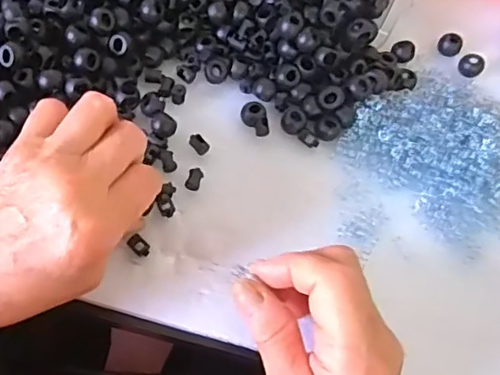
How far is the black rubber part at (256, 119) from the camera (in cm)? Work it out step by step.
Edge pixels: (257, 101), (257, 136)
True span ≈ 2.5 cm
Apparent span = 136 − 101 = 35 px
Focal length ≈ 540 px
Depth = focal length × true span ÷ apparent span = 540 × 2.5 ÷ 35 = 38.6 cm
